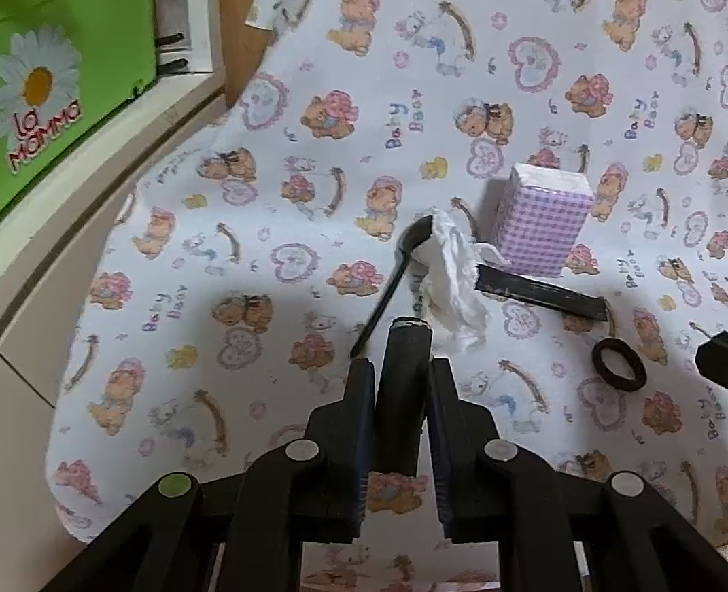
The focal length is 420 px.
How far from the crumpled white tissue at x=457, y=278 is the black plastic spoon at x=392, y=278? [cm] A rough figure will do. Close to 5 cm.
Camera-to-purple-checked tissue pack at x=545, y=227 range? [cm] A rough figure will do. Depth: 23 cm.
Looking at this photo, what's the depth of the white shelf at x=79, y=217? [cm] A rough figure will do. Close to 31 cm.
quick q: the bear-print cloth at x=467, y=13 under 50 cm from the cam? Yes.
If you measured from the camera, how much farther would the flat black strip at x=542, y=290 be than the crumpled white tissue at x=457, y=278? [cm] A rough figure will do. Approximately 5 cm.
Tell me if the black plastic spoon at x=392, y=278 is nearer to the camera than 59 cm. Yes.
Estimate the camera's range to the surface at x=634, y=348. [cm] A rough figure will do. Estimated at 23 cm.
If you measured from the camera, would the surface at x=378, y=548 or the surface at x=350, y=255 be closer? The surface at x=378, y=548, by the look of it.
